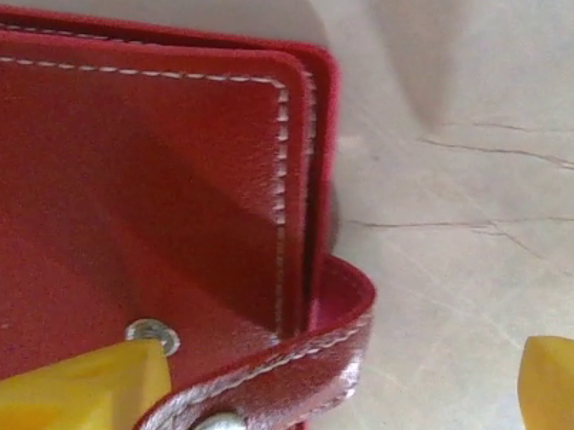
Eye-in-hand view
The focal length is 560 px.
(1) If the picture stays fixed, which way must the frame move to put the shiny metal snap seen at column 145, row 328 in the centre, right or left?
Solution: left
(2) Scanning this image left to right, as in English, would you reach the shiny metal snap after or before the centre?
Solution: before
